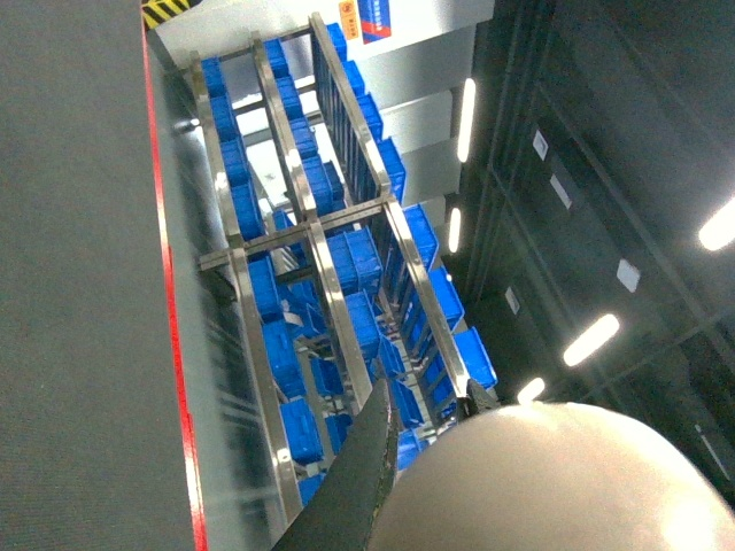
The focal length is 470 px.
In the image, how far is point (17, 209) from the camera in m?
0.397

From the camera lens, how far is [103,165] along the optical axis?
57.9 cm

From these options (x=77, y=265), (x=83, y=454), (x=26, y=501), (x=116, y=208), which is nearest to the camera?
(x=26, y=501)

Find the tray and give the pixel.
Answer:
(474, 358)

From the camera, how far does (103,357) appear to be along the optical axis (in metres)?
0.442

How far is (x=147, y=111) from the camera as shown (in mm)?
805

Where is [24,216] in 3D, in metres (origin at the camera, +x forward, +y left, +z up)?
(0.402, 0.309, 0.061)

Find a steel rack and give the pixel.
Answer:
(311, 230)

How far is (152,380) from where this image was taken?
1.699 feet

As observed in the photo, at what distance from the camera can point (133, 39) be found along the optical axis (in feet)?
2.823

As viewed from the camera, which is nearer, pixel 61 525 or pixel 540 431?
pixel 540 431

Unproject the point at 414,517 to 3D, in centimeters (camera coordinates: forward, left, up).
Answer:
(7.8, -0.6, -3.9)

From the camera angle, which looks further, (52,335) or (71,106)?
(71,106)

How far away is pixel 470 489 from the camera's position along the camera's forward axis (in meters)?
0.077

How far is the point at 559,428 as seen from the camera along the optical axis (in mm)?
84

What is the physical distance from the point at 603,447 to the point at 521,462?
0.014 meters

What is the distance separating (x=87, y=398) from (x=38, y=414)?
60 millimetres

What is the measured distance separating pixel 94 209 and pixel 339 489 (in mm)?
558

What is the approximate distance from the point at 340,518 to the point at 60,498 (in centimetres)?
36.5
